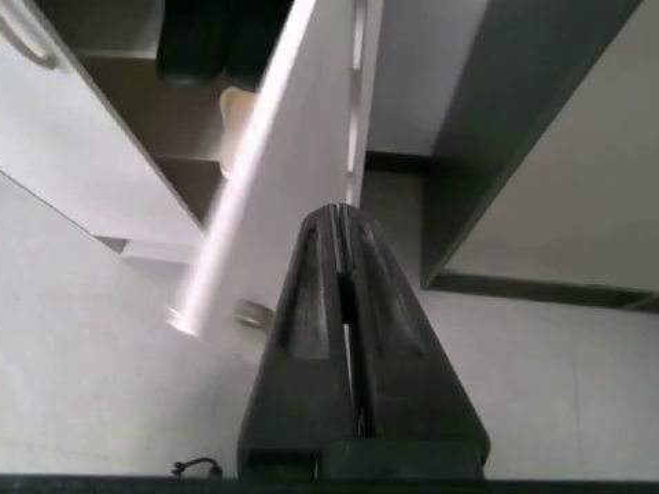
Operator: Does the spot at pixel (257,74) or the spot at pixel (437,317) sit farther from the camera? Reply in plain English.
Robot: Of the spot at pixel (257,74) and the spot at pixel (437,317), the more distant from the viewpoint is the spot at pixel (437,317).
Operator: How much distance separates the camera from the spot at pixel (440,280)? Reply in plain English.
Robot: The picture puts the spot at pixel (440,280) at a depth of 101.1 centimeters.
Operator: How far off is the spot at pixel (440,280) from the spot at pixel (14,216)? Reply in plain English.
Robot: Measured point to point, the spot at pixel (14,216) and the spot at pixel (440,280) are 101.5 centimeters apart.
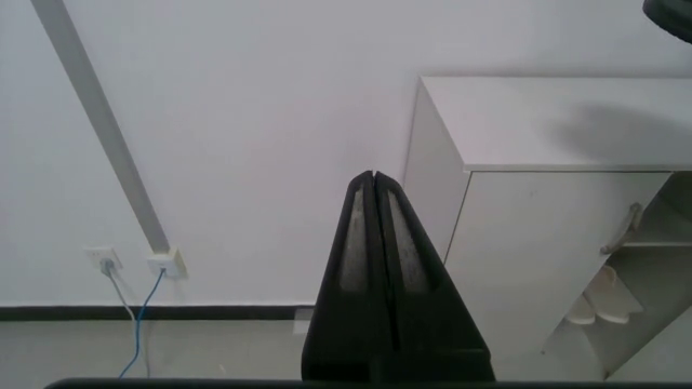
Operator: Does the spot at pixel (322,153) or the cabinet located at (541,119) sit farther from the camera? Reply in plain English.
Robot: Of the spot at pixel (322,153) and the cabinet located at (541,119), the more distant from the viewpoint is the spot at pixel (322,153).
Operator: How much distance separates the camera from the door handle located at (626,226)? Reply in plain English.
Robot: The picture puts the door handle located at (626,226) at a depth of 44.0 centimeters.
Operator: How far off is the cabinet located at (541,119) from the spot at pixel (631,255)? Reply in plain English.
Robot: Measured point to point, the spot at pixel (631,255) and the cabinet located at (541,119) are 47.8 centimeters apart.
